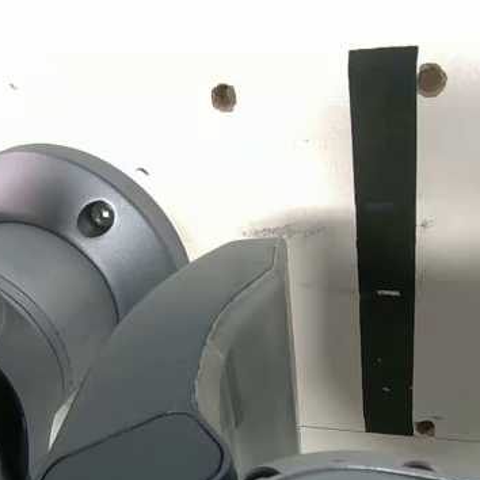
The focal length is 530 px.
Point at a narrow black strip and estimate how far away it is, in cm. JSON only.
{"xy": [383, 75], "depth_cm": 15.6}
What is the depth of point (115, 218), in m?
0.18
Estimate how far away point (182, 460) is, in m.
0.07
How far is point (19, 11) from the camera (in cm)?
17.1
